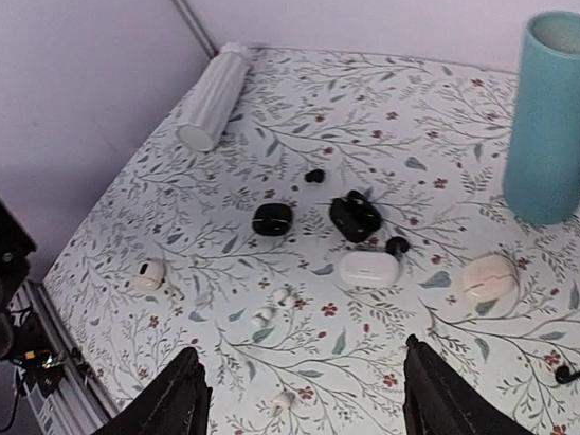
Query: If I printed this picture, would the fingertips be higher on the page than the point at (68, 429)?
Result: Yes.
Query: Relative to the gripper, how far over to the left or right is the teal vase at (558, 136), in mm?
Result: 210 mm to the right, roughly.
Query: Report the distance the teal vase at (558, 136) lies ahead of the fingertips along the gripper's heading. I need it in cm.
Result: 17.0 cm in the pointing direction.
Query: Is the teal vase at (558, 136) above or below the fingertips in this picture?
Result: In the picture, the teal vase at (558, 136) is above the fingertips.
